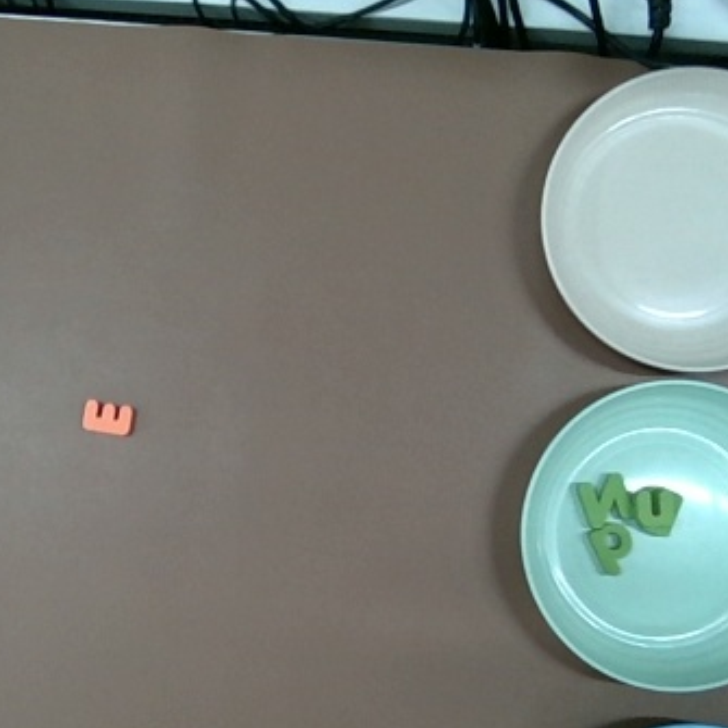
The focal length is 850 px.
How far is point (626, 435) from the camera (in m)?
0.56
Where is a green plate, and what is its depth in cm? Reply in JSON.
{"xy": [713, 598], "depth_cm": 55.1}
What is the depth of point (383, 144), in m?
0.57
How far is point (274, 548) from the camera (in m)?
0.57
